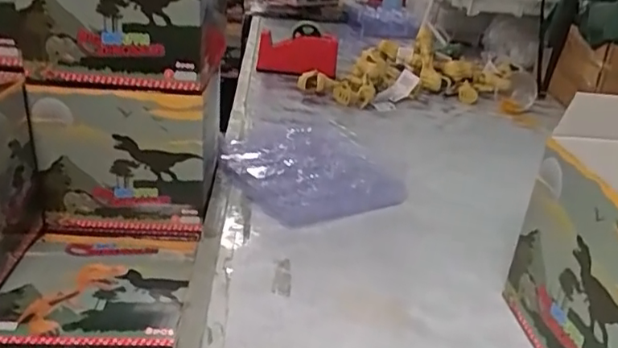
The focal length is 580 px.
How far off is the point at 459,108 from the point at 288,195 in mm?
667

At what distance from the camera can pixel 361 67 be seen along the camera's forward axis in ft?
4.616

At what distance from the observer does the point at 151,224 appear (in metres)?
0.797

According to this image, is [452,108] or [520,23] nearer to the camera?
[452,108]

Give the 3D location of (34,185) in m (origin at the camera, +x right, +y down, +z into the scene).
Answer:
(-0.354, 0.015, 0.749)

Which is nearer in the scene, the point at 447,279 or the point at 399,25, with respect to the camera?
the point at 447,279

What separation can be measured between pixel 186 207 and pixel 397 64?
2.828 ft

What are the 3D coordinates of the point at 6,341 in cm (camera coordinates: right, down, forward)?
(-31.1, 17.1, 59.6)

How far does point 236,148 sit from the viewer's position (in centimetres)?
92.0

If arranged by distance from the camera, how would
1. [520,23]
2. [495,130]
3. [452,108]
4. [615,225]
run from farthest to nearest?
[520,23] > [452,108] > [495,130] > [615,225]

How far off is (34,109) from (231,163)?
0.286 meters

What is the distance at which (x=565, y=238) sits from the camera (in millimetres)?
559

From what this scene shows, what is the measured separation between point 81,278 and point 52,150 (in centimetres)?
17.2

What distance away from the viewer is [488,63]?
4.904 ft

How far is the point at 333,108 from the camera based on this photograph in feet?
4.086

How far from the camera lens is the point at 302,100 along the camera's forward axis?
1298 mm

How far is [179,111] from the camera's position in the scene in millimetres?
719

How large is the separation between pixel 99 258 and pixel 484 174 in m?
0.652

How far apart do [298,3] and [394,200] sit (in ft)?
4.434

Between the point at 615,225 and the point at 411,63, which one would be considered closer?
the point at 615,225

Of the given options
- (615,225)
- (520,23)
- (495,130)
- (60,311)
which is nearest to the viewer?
(615,225)

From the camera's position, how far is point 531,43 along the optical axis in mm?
1735

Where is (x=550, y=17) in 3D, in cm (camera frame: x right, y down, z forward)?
(64.8, -41.9, 155.6)
